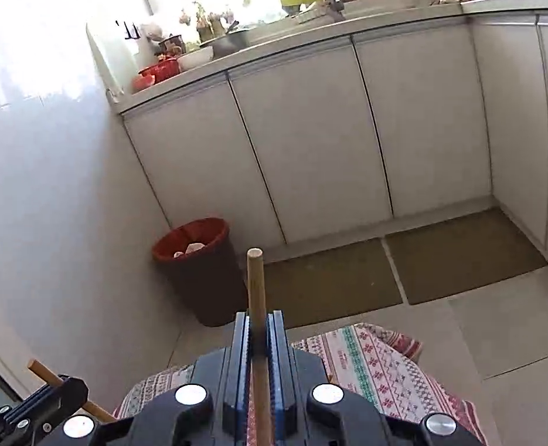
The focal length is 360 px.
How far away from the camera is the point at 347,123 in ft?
3.656

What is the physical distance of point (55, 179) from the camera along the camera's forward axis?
0.775 metres

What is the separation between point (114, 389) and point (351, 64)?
114.2 centimetres

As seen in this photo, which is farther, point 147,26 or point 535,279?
point 147,26

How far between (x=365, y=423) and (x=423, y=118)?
1181mm

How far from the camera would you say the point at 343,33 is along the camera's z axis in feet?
3.184

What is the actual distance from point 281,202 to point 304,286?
30.1cm

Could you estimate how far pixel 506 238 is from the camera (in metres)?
1.074

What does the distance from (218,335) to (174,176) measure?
1.870ft

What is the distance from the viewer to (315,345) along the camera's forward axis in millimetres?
613

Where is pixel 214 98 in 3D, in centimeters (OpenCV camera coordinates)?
(-18.7, -39.9, 110.2)

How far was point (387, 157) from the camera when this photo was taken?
45.61 inches

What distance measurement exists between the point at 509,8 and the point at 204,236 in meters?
1.181

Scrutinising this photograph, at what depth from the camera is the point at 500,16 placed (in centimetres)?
71.4

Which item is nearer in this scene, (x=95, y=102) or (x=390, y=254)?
(x=95, y=102)

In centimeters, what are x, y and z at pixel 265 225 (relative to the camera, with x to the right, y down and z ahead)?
(-3.2, 0.9, 131.4)

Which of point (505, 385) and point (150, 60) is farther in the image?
point (150, 60)

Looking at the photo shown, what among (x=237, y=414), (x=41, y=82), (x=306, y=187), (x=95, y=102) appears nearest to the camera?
(x=237, y=414)

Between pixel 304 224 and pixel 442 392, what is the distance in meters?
0.890

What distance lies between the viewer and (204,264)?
3.513 ft

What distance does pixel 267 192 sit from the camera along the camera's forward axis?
49.09 inches

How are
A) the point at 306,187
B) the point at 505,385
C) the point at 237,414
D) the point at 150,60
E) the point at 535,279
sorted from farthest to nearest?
1. the point at 150,60
2. the point at 306,187
3. the point at 535,279
4. the point at 505,385
5. the point at 237,414

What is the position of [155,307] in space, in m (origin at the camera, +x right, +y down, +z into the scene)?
(-0.379, 0.270, 1.094)
